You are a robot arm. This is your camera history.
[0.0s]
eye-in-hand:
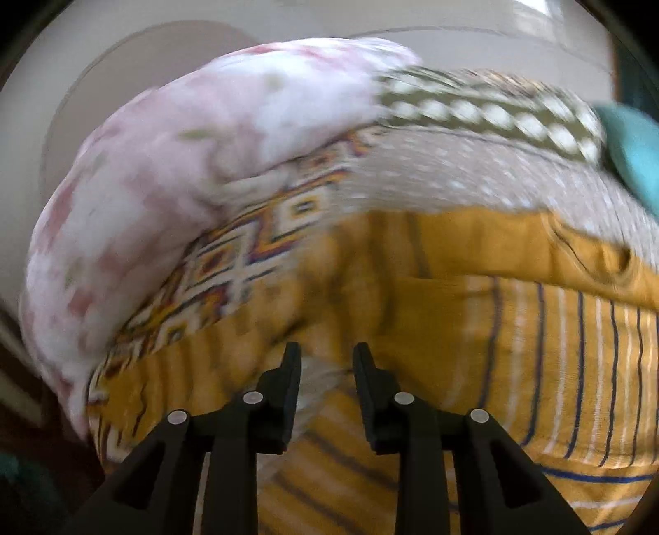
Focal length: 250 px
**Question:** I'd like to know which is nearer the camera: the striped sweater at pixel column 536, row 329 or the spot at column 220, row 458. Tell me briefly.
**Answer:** That would be the spot at column 220, row 458.

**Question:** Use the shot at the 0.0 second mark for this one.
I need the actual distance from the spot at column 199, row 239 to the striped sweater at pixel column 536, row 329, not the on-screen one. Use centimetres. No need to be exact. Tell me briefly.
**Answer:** roughly 46 centimeters

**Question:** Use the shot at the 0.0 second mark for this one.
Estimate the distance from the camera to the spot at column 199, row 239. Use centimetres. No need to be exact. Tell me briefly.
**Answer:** 38 centimeters, roughly.

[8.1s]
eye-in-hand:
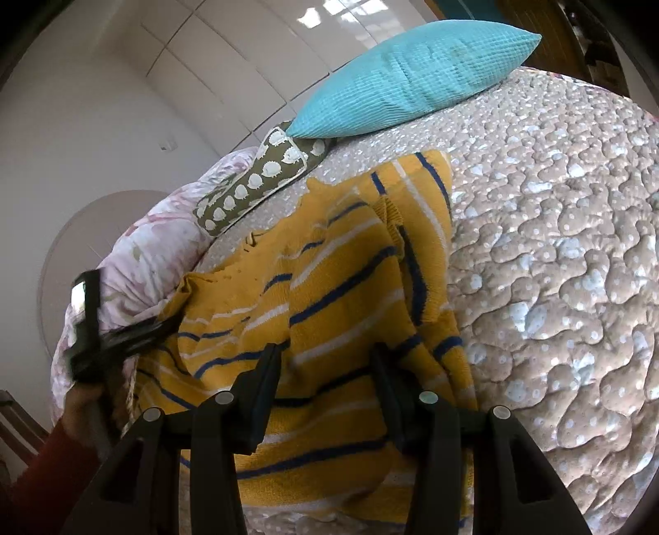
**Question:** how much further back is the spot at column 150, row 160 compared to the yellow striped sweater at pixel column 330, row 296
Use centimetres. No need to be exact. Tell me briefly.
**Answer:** By about 136 centimeters.

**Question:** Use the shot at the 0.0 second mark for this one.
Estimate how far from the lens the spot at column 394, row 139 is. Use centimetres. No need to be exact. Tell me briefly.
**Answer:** Around 39 centimeters.

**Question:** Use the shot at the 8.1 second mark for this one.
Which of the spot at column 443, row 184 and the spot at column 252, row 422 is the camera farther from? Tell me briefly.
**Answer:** I'd go with the spot at column 443, row 184.

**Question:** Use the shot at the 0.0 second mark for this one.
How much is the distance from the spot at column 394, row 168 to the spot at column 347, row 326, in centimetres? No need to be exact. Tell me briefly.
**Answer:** Close to 25 centimeters.

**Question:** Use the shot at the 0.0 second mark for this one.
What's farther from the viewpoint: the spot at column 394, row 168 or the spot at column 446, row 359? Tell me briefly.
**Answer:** The spot at column 394, row 168, it's more distant.

